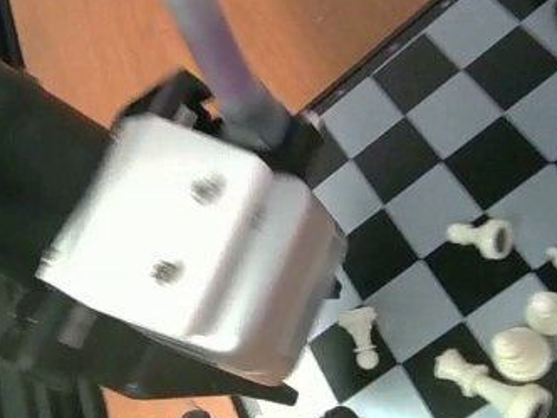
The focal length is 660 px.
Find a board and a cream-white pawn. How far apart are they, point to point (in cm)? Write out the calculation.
Board: pixel (487, 111), depth ~ 28.5 cm
Cream-white pawn: pixel (495, 237), depth ~ 26.0 cm
Offset in the image plane ~ 5.4 cm
Depth offset = 28.5 - 26.0 = 2.5 cm
Distance = sqrt(offset in the image plane**2 + depth offset**2) = sqrt(5.4**2 + 2.5**2) = 6.0 cm
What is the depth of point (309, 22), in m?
0.383
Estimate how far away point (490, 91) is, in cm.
28.7
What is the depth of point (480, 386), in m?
0.238
